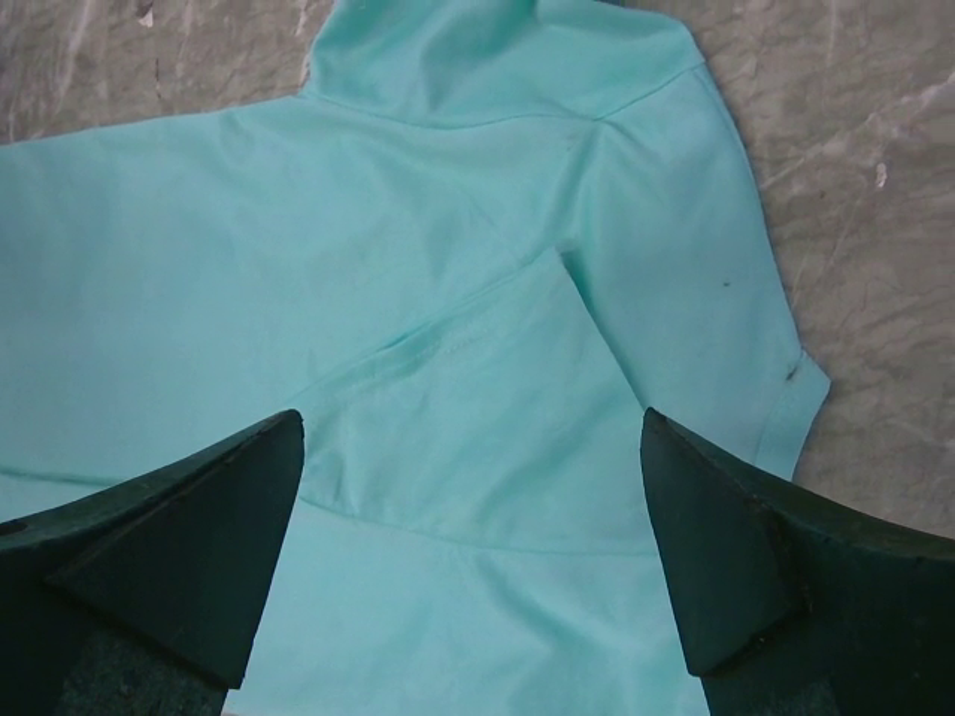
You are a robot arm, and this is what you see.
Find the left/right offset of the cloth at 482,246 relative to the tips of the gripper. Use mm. 1 mm right, roughly.
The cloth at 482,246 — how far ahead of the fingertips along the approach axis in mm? About 127 mm, forward only.
